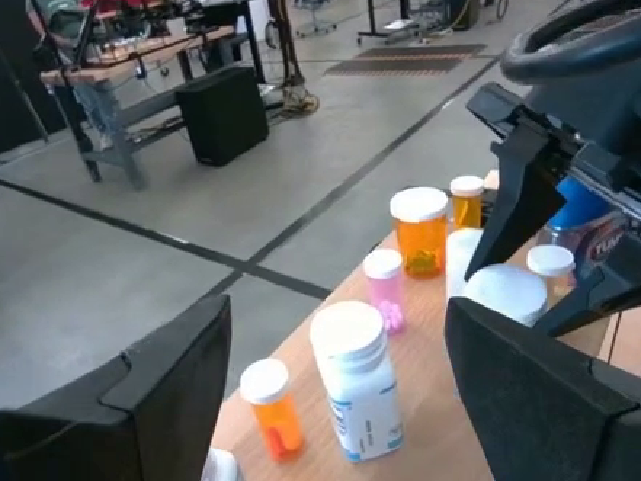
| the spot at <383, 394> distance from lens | 0.8 feet |
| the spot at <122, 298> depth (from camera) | 7.0 feet |
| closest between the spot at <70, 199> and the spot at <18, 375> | the spot at <18, 375> |
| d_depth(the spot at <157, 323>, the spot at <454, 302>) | 6.0 feet |
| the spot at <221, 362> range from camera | 0.3 feet |
